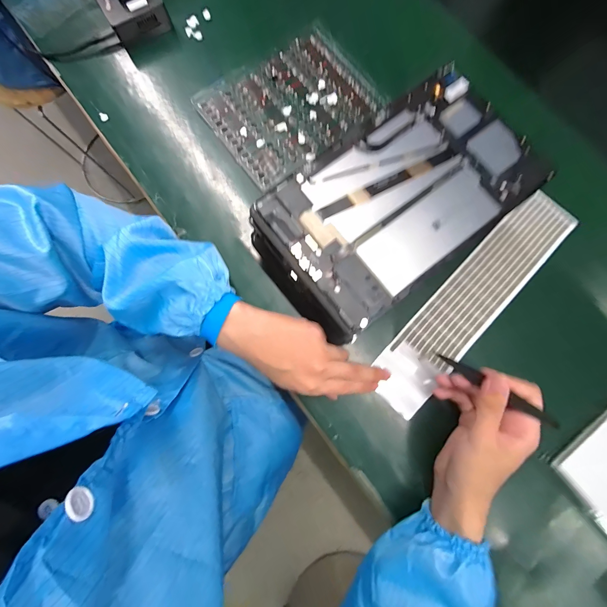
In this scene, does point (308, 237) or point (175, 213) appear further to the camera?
point (175, 213)

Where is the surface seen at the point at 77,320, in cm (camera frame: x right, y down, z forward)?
(-27.2, 2.0, 34.5)

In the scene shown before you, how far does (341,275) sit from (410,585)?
27.4 cm

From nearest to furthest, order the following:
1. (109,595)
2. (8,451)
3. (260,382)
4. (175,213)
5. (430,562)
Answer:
(8,451), (109,595), (430,562), (175,213), (260,382)

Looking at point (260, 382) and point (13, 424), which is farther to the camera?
point (260, 382)

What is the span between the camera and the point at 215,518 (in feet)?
0.789

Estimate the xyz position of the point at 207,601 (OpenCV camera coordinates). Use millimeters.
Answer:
(-66, 206, 197)

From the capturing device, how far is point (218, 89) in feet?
1.269

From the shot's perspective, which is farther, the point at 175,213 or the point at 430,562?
the point at 175,213

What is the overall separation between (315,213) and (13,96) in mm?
1035

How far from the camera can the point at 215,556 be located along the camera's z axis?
0.724 ft

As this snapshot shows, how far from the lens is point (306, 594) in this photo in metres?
0.902

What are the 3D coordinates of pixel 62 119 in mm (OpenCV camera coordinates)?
(-1157, -883, 1375)

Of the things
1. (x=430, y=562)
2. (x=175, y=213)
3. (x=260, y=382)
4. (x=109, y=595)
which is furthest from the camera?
(x=260, y=382)

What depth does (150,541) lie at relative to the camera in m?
0.209

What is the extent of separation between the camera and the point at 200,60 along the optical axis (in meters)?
0.429

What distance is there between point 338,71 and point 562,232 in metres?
0.361

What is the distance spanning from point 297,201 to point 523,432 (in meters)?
0.284

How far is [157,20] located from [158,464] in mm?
558

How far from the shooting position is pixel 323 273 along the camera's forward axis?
0.807ft

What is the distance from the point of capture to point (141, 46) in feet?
1.321

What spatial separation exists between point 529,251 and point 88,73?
63.4 cm

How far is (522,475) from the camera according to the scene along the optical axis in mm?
352
